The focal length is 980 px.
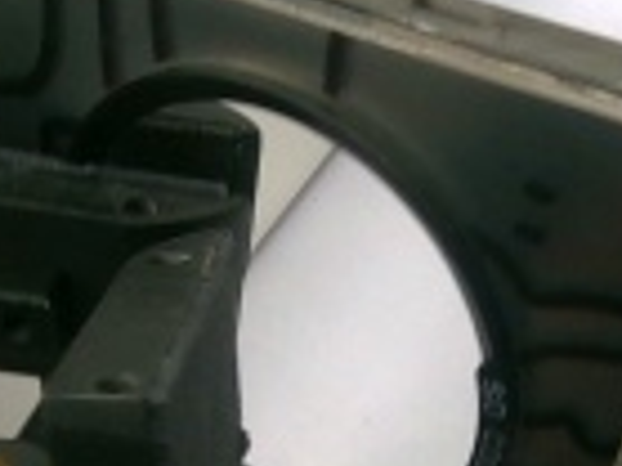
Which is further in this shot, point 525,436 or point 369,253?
point 369,253

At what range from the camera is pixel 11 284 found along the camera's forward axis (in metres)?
0.103

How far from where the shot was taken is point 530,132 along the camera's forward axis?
0.251ft

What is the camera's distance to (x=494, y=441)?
88mm

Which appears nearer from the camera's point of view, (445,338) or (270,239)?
(445,338)

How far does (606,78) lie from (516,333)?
23 mm

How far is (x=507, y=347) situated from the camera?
84 mm

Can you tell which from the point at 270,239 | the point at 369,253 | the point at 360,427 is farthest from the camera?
the point at 270,239

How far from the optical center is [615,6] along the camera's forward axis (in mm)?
329

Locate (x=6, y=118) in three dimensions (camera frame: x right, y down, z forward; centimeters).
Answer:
(-3.6, -1.3, 11.9)

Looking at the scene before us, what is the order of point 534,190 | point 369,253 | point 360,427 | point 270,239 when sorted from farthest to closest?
point 270,239 → point 369,253 → point 360,427 → point 534,190

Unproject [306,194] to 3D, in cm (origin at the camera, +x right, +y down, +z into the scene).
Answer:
(-0.1, -1.3, 34.6)

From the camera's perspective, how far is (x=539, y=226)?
0.257 feet

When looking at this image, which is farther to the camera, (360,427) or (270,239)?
(270,239)

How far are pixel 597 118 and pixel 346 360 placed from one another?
0.226 m

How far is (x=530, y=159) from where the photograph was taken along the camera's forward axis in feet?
0.253

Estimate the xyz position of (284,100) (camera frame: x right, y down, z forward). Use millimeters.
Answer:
(-2, -11, 88)

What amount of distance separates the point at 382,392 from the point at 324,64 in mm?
207

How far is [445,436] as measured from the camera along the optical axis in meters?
0.263

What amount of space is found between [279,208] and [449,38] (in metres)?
0.262

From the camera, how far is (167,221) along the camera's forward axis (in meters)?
0.092

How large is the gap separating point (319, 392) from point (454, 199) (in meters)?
0.216
